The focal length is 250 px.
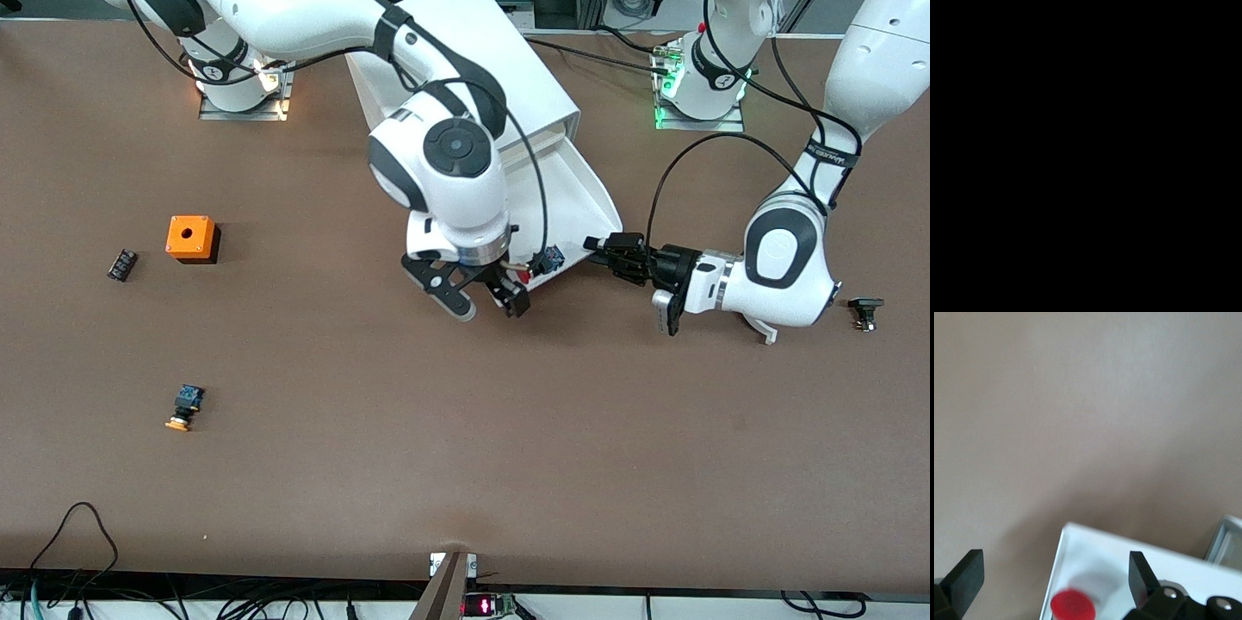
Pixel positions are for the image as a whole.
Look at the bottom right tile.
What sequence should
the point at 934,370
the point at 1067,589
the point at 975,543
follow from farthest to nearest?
the point at 975,543 > the point at 934,370 > the point at 1067,589

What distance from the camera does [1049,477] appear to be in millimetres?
364

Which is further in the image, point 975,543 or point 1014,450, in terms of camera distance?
point 975,543

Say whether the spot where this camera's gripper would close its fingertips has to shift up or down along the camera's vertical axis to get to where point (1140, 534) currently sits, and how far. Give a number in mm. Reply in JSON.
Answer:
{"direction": "down", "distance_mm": 40}

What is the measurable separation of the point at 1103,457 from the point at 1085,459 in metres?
0.027

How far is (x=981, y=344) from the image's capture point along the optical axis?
1.136 ft

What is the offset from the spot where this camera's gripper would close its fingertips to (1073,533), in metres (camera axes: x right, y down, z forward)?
(0.006, -0.003, 0.051)

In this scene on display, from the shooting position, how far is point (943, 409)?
36.6cm

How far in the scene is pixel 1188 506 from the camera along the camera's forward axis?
35.1 cm

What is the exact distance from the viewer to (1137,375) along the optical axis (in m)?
0.333

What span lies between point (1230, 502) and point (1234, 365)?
0.179m

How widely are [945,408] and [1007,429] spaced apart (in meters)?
0.104

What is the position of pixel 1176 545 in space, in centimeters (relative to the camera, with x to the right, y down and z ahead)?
(12.6, 11.3, 36.0)

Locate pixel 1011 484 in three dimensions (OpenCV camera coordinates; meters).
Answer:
(-0.117, 0.028, 0.372)

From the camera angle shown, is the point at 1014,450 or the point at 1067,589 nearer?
the point at 1067,589

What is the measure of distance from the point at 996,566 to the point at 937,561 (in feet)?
0.357

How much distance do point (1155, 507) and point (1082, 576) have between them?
0.175 metres

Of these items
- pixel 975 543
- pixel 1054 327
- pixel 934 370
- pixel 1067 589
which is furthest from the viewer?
pixel 975 543

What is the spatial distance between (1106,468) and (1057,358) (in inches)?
6.62

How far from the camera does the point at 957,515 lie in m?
0.389

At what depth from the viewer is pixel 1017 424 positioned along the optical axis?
358 mm

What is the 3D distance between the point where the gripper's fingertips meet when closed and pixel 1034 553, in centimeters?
24.4

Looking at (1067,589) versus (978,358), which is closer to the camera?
(1067,589)

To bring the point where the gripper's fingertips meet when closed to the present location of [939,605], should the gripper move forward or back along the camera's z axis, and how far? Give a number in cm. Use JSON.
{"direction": "back", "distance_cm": 6.8}

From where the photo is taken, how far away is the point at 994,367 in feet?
1.146

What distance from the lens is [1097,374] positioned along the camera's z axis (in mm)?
337

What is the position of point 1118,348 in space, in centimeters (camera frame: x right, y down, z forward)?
(4.0, -15.6, 33.0)
